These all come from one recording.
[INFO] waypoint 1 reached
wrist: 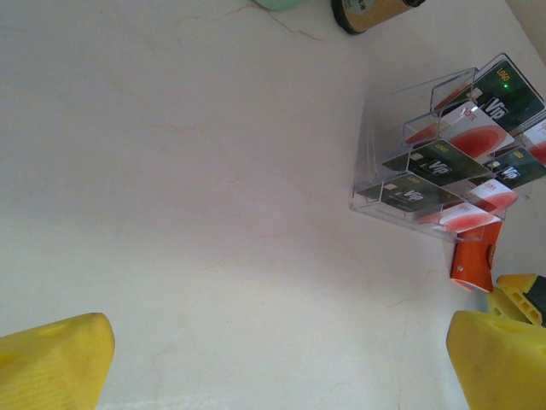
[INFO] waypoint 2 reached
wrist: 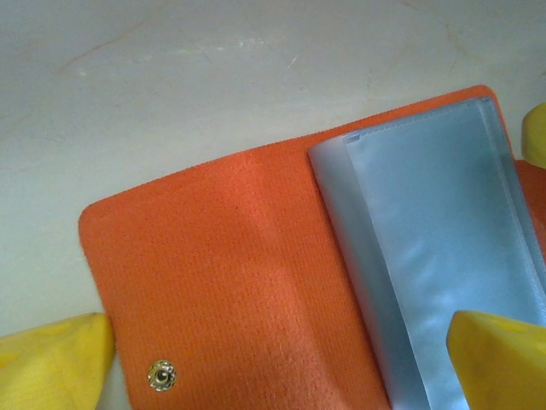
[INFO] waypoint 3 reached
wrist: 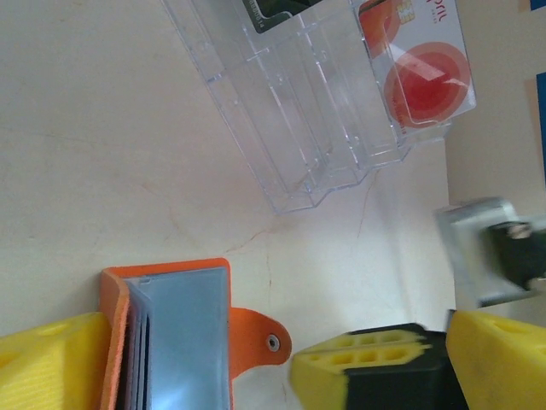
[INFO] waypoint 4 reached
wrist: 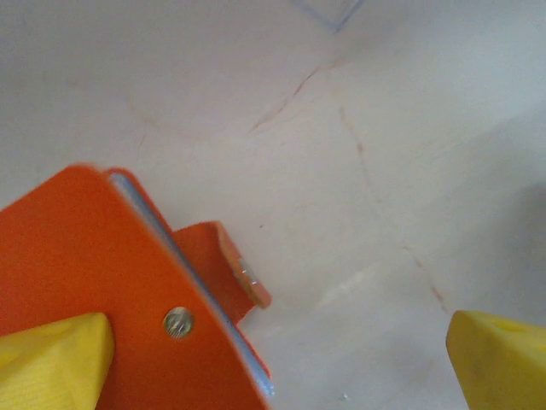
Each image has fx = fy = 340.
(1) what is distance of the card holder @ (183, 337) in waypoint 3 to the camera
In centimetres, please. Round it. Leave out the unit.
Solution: 17
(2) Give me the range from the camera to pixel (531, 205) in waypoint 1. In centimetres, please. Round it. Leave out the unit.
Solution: 57
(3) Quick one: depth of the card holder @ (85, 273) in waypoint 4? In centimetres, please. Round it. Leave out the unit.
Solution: 9
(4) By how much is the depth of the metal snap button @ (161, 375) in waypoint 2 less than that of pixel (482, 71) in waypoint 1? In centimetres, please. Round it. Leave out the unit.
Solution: 14
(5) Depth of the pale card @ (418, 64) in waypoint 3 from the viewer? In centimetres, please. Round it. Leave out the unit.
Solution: 21
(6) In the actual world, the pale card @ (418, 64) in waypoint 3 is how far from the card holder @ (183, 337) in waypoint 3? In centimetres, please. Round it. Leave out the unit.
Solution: 21
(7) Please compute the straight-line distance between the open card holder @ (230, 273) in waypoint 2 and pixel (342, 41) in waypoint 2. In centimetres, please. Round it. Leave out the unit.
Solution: 9
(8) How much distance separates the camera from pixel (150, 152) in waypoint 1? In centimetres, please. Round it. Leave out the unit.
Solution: 20
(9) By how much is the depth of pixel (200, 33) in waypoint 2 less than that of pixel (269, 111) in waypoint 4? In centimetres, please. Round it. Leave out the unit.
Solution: 2
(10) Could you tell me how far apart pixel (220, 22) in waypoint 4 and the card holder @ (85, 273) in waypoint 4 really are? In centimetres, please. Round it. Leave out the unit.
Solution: 10
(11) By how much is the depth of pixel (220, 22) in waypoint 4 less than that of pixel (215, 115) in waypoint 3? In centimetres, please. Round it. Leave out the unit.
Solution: 8
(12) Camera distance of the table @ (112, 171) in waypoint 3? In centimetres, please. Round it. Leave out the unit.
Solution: 15
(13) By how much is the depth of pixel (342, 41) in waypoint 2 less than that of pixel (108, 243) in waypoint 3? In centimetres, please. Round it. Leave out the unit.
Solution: 4
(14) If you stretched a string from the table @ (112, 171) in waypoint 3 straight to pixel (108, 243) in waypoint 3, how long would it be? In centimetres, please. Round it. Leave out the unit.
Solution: 3
